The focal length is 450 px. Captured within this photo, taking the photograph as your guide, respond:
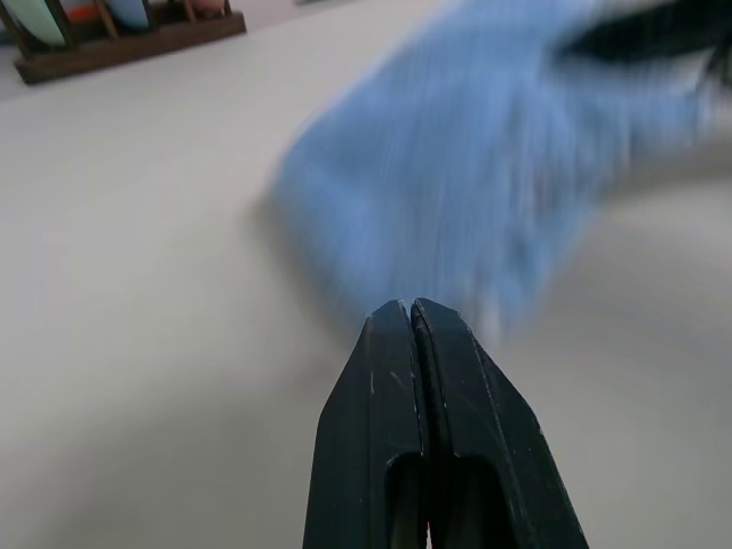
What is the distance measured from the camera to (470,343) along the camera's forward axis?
7.4 cm

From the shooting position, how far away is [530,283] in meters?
0.168

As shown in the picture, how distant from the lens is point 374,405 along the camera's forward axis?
63 mm

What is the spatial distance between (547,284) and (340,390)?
130 mm

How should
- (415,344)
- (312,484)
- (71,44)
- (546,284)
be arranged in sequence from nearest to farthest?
1. (312,484)
2. (415,344)
3. (546,284)
4. (71,44)

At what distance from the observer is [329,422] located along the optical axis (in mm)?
63

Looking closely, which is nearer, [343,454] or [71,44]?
[343,454]

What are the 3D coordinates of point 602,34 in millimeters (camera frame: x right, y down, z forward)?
(95, -98, 181)

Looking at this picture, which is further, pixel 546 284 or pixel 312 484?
pixel 546 284

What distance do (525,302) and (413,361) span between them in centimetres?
10.7

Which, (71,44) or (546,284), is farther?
(71,44)

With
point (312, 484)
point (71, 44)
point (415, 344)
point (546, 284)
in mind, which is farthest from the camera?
point (71, 44)

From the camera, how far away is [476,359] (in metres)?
0.071

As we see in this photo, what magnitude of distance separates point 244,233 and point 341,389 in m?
0.170

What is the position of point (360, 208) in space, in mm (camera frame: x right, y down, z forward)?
(-2, -26, 177)

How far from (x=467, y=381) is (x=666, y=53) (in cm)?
18.2

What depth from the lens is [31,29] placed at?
413 millimetres

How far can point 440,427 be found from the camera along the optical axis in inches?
2.42

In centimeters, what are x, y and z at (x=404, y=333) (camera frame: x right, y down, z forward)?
(0.6, 1.0, 7.7)

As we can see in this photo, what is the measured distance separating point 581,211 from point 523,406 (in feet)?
0.488

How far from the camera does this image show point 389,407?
6.3 cm

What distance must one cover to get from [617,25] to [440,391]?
0.612 ft

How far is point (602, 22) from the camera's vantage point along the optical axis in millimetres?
181
